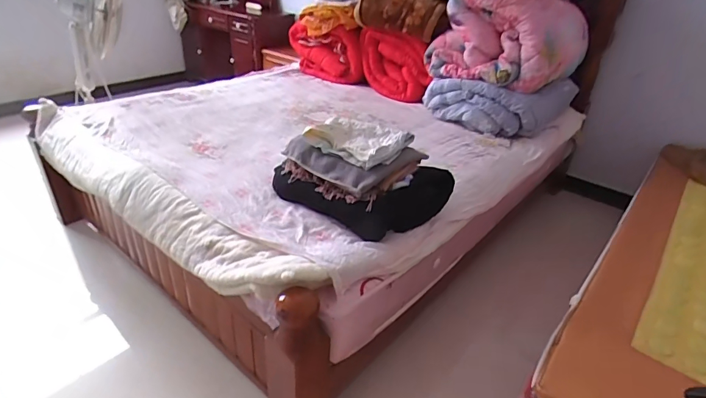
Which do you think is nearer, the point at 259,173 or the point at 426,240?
the point at 426,240

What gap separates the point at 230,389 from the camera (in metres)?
1.33

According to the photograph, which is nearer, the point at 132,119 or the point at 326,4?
the point at 132,119

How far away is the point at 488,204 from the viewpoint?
1619 mm

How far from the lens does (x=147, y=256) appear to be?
1.65 metres

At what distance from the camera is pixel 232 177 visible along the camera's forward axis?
1.43 m

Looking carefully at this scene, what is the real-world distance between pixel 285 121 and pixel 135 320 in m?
1.19

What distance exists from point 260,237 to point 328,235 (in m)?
0.19

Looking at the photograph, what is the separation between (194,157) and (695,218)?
1935 millimetres

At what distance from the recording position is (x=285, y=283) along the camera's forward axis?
3.165 ft

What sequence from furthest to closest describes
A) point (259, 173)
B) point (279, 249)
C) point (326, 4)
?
point (326, 4) → point (259, 173) → point (279, 249)

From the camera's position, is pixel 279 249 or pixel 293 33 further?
pixel 293 33

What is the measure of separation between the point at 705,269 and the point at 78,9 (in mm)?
2544

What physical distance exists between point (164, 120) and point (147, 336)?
1014 millimetres

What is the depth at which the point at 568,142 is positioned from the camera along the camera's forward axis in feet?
7.80

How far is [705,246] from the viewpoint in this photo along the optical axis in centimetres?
149.8

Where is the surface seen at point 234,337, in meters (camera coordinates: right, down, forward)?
(-0.377, 0.441, 1.352)

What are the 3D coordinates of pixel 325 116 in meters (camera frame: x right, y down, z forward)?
(-0.133, -0.403, 2.078)

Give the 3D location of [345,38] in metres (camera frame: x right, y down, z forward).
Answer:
(-0.039, -0.881, 2.344)

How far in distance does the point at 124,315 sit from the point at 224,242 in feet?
4.15

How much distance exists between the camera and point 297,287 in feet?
3.22

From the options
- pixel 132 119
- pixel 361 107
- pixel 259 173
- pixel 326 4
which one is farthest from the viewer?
pixel 326 4

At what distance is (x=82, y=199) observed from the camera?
6.168 feet
